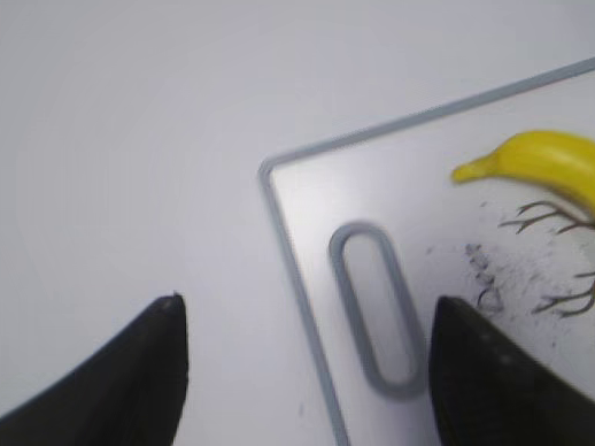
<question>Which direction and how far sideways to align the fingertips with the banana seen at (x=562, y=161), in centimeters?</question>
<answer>right: 14.2 cm</answer>
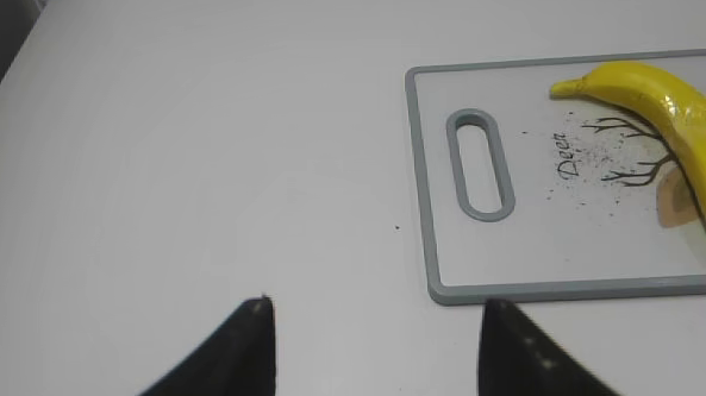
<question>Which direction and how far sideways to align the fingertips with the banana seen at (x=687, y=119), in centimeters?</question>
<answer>right: 22.2 cm</answer>
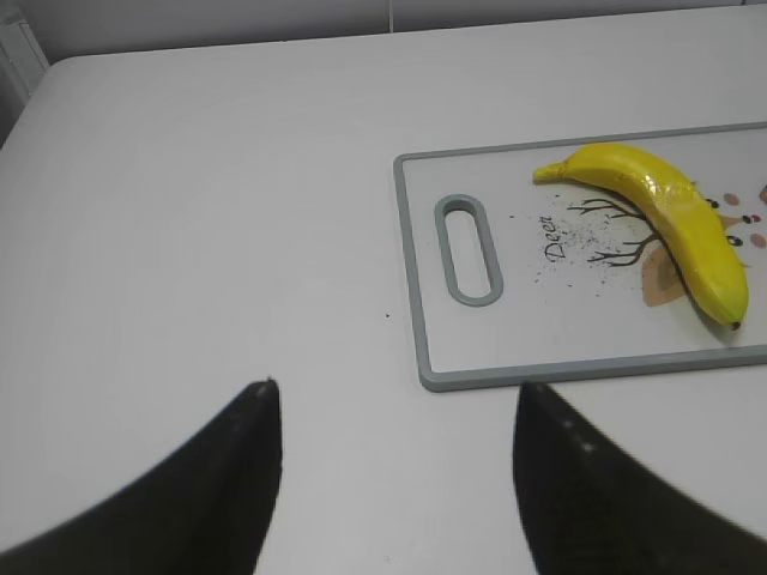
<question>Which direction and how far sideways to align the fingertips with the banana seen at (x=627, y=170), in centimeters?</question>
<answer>right: 17.6 cm</answer>
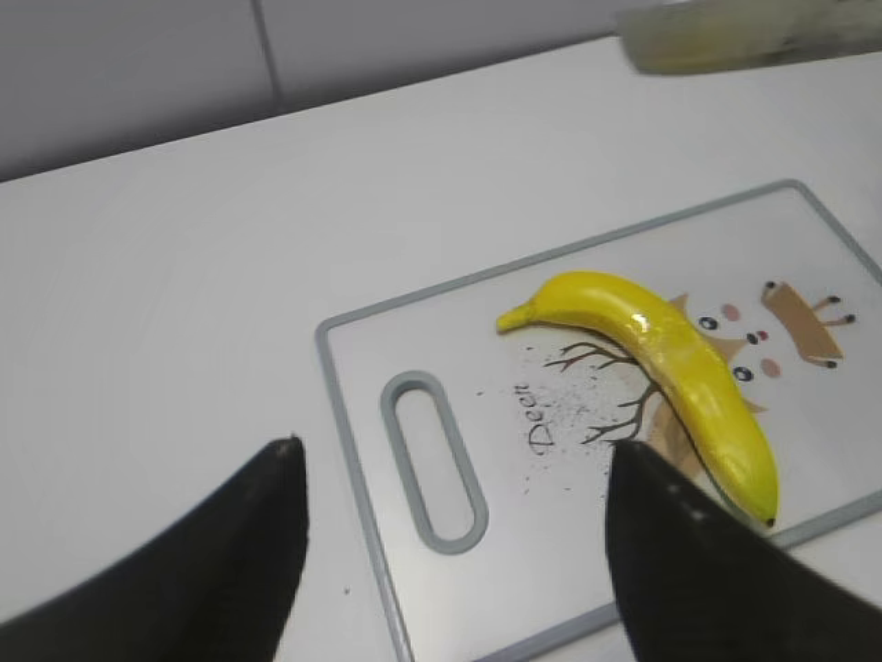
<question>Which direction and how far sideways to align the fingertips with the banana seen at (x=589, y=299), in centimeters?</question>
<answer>right: 8.4 cm</answer>
